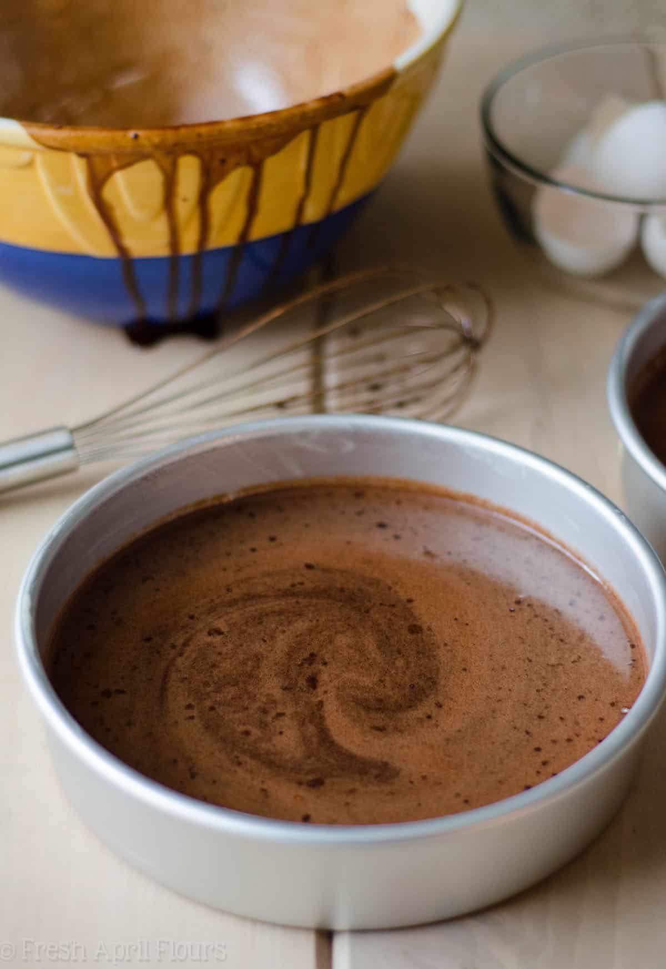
<question>Is the white egg seen at (581, 226) more than 2 cm wide, edge to edge? True or false?</question>
<answer>True</answer>
